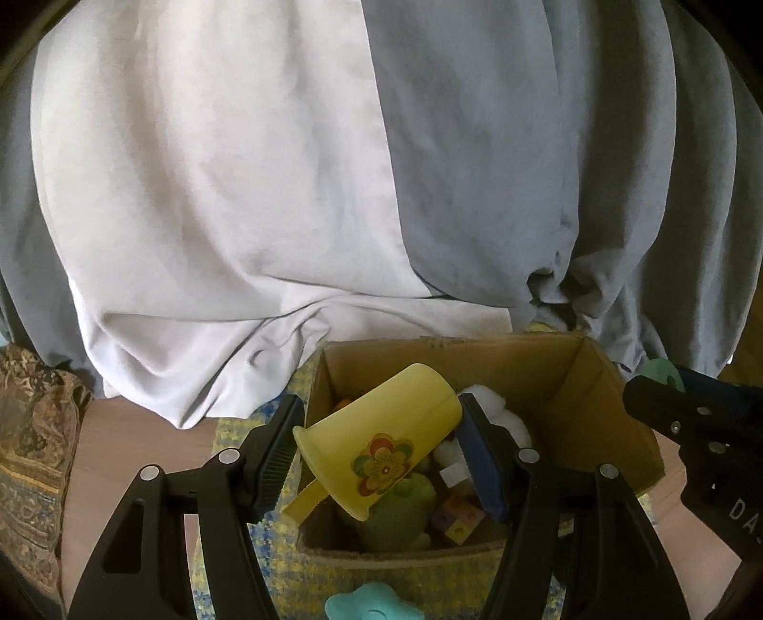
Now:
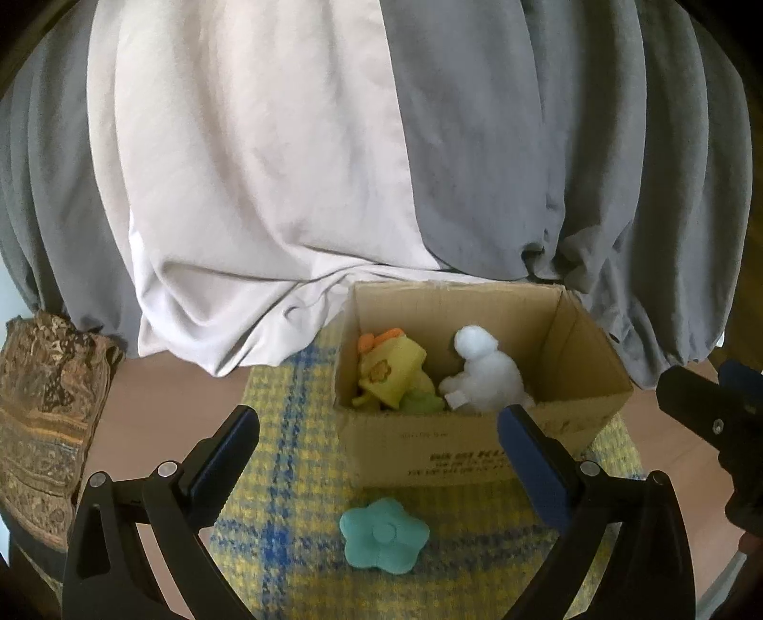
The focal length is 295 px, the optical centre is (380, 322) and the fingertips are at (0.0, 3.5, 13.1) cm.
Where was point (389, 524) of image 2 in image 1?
[377, 612]
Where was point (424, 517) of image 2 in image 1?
[417, 598]
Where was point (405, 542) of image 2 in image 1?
out of view
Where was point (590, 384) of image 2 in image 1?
[612, 445]
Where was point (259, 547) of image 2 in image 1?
out of view
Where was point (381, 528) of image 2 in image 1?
[369, 615]
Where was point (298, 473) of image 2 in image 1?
[276, 549]
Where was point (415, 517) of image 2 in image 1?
[407, 600]
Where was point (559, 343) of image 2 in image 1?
[577, 393]
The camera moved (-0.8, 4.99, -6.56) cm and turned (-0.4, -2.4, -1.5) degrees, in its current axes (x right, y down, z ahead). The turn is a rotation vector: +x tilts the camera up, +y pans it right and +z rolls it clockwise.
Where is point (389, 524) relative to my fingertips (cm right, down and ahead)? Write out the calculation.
In image 1: (377, 612)
Lens distortion: too large to triangulate
Depth ≈ 21.3 cm
Right of the camera ≈ 0.8 cm
Down from the camera ≈ 17.6 cm
From the fingertips = (right, down, depth) − fingertips = (0.8, 17.6, 21.3) − (0.0, 3.5, 13.1) = (0.8, 14.1, 8.2) cm
Between the fingers? no
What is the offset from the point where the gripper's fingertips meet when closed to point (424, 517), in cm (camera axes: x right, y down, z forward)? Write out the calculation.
In image 1: (417, 598)
Lens distortion: too large to triangulate
Depth ≈ 23.6 cm
Right of the camera ≈ 4.2 cm
Down from the camera ≈ 18.7 cm
From the fingertips = (right, down, depth) − fingertips = (4.2, 18.7, 23.6) − (0.0, 3.5, 13.1) = (4.2, 15.2, 10.5) cm
Between the fingers? no
